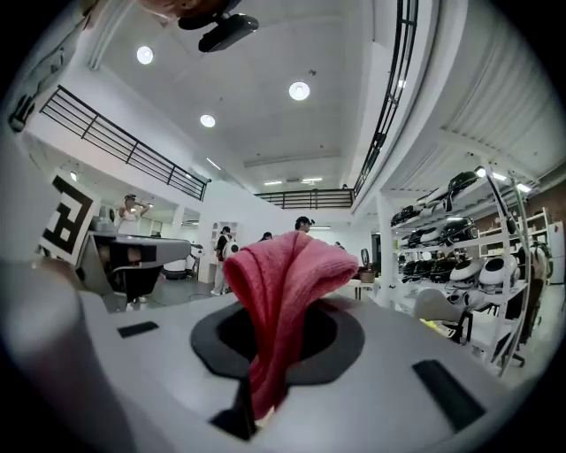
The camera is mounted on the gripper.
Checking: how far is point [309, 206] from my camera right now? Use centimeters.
Roughly 514.1 centimeters.
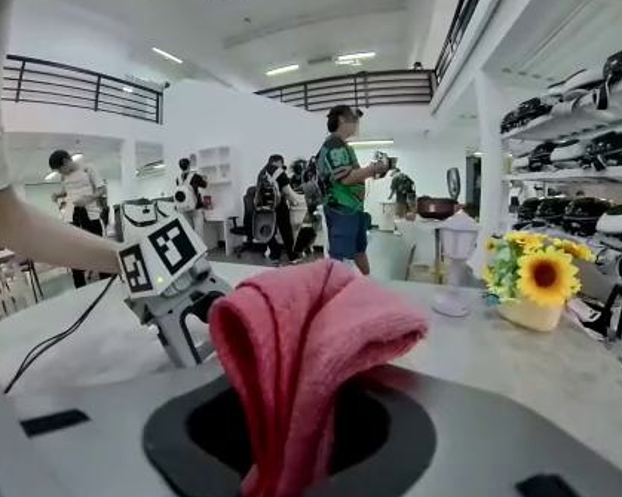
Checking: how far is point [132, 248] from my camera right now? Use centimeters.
Roughly 19.5 centimeters.
